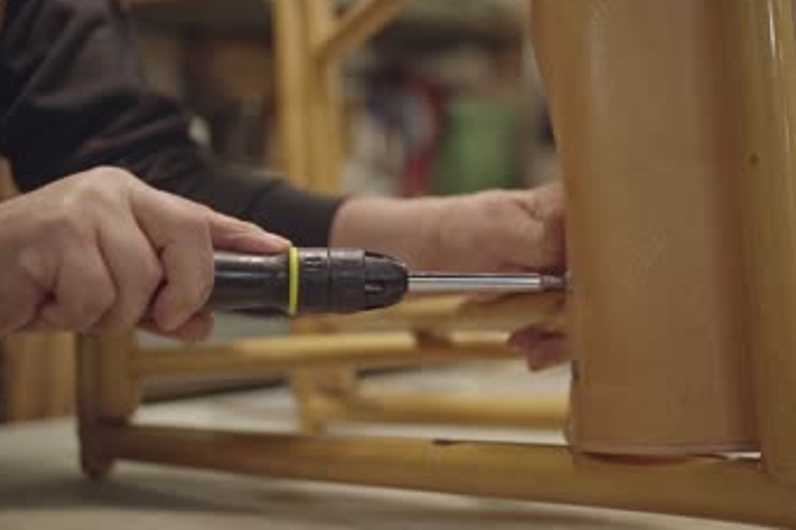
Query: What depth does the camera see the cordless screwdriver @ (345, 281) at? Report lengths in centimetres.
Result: 93.1 centimetres
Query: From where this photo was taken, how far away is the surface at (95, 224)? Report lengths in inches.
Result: 35.3 inches
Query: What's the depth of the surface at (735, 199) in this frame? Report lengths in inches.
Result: 34.9 inches
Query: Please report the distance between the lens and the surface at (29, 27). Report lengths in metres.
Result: 1.218 metres
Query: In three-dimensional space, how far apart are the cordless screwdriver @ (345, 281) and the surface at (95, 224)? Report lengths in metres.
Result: 0.144 metres
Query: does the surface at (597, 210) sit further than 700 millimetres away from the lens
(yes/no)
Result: yes
